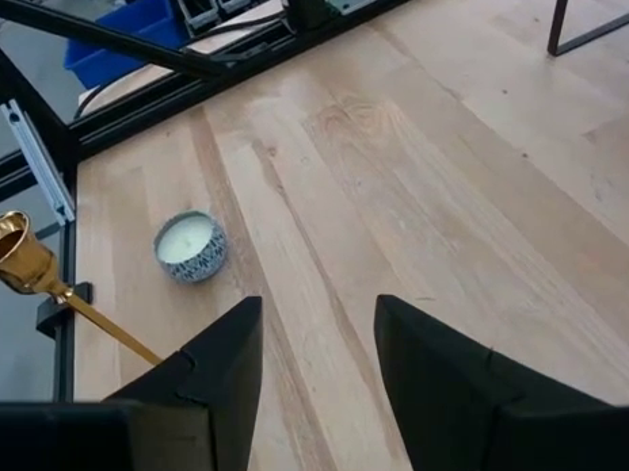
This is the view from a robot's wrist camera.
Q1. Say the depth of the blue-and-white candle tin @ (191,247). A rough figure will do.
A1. approximately 361 mm

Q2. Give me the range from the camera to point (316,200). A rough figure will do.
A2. approximately 403 mm

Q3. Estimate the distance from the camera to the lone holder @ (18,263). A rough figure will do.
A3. approximately 173 mm

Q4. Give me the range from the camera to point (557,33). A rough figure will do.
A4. approximately 421 mm

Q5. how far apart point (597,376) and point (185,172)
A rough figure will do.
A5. approximately 403 mm

